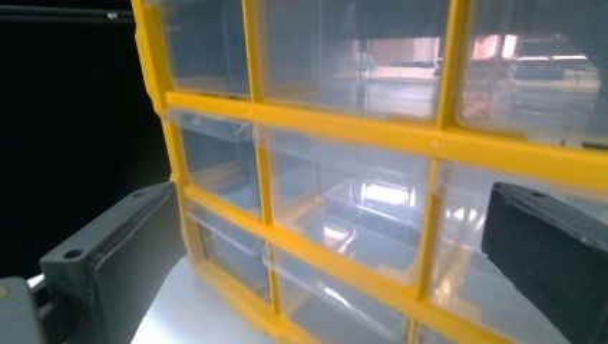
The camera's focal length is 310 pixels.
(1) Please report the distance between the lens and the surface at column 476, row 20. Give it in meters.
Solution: Around 0.118 m.
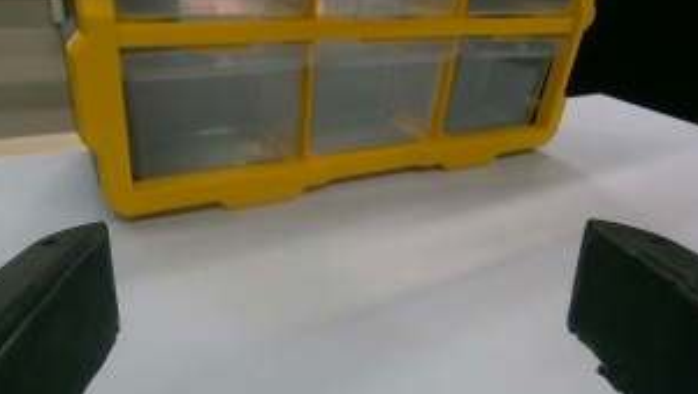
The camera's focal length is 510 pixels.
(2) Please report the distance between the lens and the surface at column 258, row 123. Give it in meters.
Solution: Around 0.334 m.
